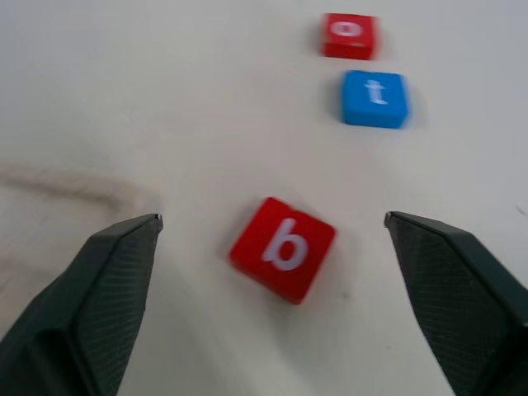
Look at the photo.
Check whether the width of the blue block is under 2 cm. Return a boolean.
False

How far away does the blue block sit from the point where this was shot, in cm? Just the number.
16.1

